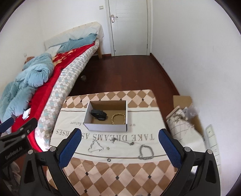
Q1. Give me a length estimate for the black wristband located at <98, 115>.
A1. It's about 3.2 inches long.

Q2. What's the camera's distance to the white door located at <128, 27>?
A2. 59.6 inches.

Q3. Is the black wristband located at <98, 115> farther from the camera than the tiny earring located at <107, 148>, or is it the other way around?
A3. The black wristband is deeper.

